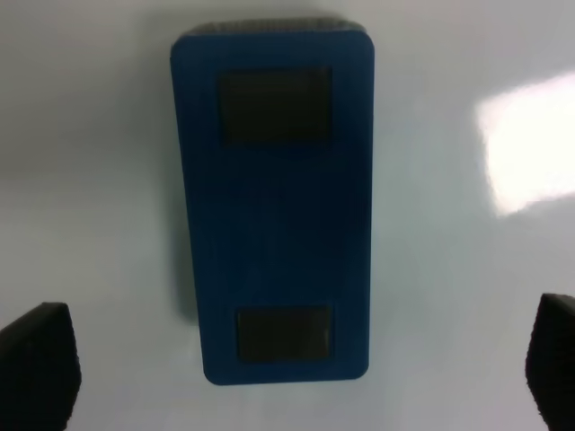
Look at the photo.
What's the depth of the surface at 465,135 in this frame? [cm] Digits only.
18.7
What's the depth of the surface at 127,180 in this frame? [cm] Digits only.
19.3
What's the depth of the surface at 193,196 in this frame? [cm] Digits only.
16.0
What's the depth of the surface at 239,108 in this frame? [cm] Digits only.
15.1
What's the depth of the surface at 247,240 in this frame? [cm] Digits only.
16.5
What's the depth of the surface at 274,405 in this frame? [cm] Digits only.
22.5
